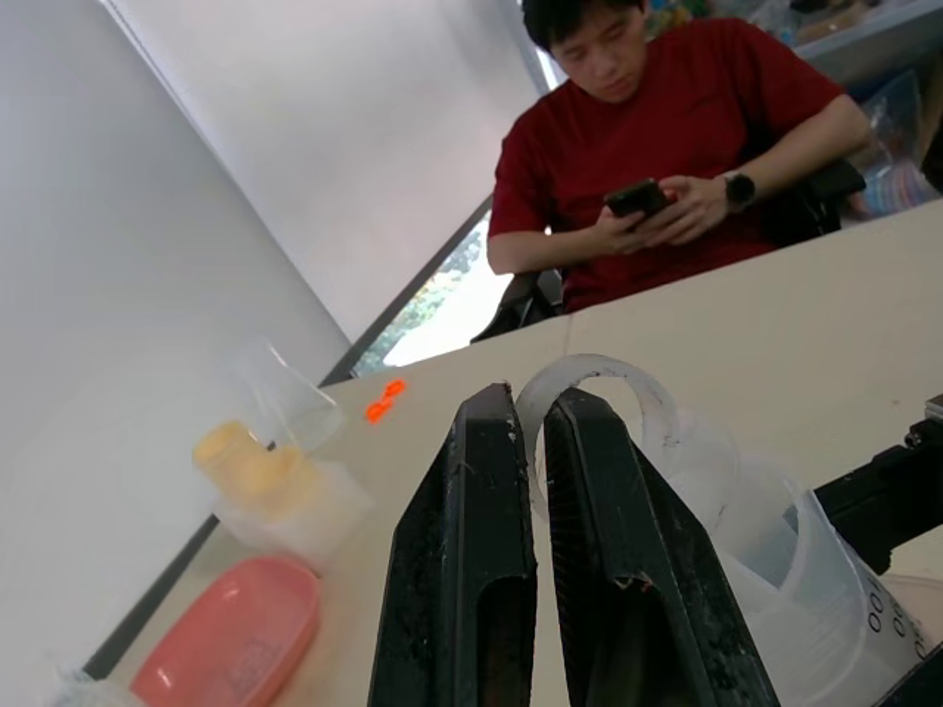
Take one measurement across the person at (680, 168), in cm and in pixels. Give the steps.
True size ≈ 51.3 cm
Edge pixels: (503, 140), (792, 186)
Size in pixels = √((792 - 503)² + (186 - 140)²) = 293 px
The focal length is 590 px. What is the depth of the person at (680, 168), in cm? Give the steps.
Depth = focal length · true size / size in pixels = 590 · 51.3 / 293 = 103.3 cm
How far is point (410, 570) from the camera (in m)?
0.064
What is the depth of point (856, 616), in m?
0.111
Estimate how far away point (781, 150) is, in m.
0.892
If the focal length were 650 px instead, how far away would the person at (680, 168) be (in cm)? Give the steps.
Depth = focal length · true size / size in pixels = 650 · 51.3 / 293 = 113.8 cm
